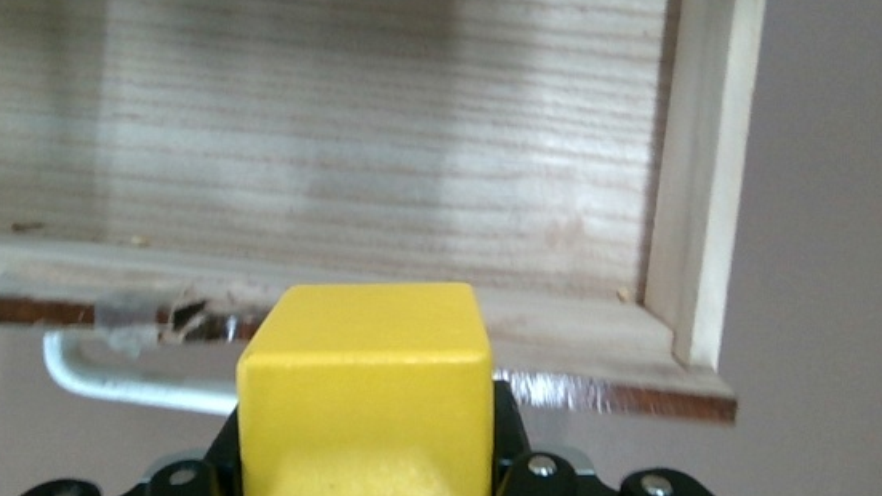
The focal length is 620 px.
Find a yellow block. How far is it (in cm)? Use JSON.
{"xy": [367, 380], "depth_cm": 12.2}
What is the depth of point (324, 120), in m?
0.259
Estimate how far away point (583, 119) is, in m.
0.252
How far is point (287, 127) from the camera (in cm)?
26.0
